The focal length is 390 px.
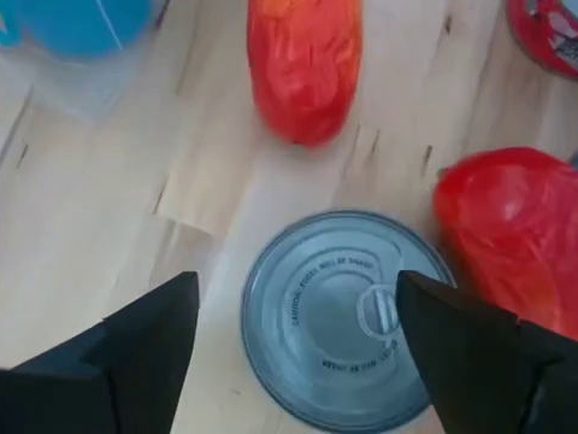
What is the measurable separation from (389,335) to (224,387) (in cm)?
7.9

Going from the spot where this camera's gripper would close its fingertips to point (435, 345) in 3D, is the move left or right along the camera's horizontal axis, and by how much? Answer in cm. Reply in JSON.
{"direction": "right", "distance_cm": 2.9}

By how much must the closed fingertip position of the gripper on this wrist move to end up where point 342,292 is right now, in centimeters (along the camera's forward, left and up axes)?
(4.8, -1.7, -1.0)

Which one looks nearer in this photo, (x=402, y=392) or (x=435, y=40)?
(x=402, y=392)

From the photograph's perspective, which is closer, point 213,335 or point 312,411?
point 312,411

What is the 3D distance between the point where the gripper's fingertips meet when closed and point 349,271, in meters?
0.053

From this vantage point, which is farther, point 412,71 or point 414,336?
point 412,71

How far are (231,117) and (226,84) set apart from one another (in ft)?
0.063

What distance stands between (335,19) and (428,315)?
122 mm

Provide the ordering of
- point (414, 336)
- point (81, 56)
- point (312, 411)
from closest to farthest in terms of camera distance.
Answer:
point (414, 336), point (312, 411), point (81, 56)

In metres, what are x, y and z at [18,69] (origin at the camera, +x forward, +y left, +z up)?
(0.210, 0.152, 0.083)

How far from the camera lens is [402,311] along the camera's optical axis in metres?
0.105

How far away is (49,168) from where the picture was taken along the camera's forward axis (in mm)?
198

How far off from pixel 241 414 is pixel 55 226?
13.0cm

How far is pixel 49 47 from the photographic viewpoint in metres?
0.199

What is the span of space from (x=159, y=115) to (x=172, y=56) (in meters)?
0.035

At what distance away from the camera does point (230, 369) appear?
0.179m

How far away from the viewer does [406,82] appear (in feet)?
0.686

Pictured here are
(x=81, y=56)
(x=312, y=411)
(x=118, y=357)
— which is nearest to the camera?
(x=118, y=357)

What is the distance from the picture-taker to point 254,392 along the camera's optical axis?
0.177m

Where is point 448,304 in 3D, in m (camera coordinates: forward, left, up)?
(0.085, -0.034, -0.019)

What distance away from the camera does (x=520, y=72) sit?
0.691 feet

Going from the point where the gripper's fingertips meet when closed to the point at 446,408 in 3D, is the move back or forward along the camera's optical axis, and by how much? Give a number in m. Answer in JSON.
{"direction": "back", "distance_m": 0.024}

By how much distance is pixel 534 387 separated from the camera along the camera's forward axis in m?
0.062

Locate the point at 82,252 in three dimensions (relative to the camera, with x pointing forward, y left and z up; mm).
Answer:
(189, 103, -18)

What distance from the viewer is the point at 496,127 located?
0.670 feet

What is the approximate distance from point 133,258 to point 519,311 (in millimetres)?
168
